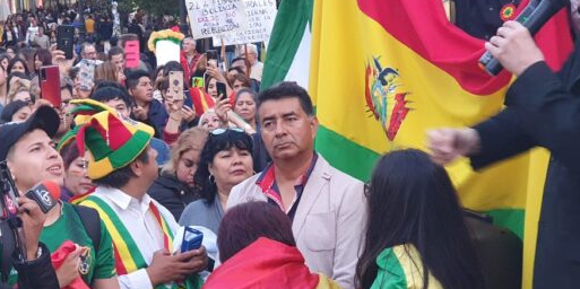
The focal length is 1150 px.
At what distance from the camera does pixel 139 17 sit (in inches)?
1390

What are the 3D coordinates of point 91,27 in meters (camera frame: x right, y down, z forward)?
(-6.28, -3.69, 36.12)

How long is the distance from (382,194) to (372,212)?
76 mm

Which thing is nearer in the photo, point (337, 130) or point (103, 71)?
point (337, 130)

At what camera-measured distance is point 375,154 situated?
4.88 meters

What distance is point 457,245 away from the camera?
369 centimetres

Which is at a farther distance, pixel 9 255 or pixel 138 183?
pixel 138 183

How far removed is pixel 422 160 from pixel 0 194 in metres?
1.37

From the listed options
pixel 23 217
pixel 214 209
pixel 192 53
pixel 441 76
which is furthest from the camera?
pixel 192 53

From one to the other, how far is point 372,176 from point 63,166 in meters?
2.17

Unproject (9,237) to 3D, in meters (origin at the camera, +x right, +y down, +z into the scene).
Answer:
(-0.96, 0.32, 3.90)

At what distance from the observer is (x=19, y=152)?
4.77 meters

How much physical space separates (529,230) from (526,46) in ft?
3.25

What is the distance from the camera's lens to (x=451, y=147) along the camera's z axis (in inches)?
131

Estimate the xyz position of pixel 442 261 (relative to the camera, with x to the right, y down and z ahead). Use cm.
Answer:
(48, 37, 363)

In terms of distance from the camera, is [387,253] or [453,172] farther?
[453,172]

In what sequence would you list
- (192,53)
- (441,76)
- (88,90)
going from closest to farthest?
1. (441,76)
2. (88,90)
3. (192,53)

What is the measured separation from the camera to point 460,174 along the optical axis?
439cm

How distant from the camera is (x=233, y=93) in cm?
982

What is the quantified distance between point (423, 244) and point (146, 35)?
26.3 meters

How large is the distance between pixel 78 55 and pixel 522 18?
55.0ft

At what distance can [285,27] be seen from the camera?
649 centimetres

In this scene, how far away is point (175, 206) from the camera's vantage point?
645 centimetres
